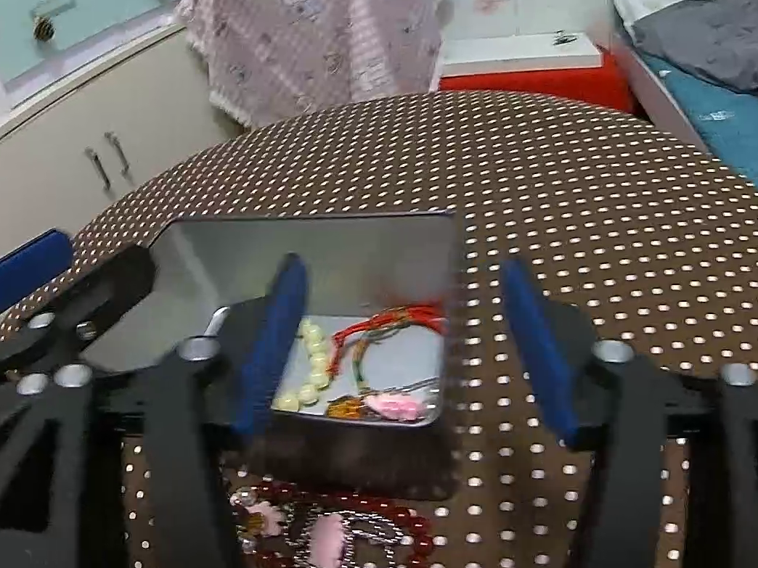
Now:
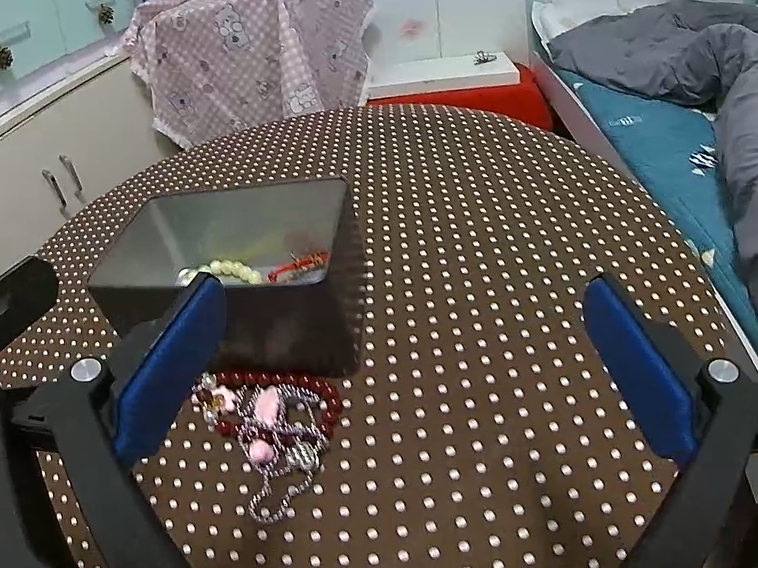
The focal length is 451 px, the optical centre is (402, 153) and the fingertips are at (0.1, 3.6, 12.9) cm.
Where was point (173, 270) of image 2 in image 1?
[214, 305]
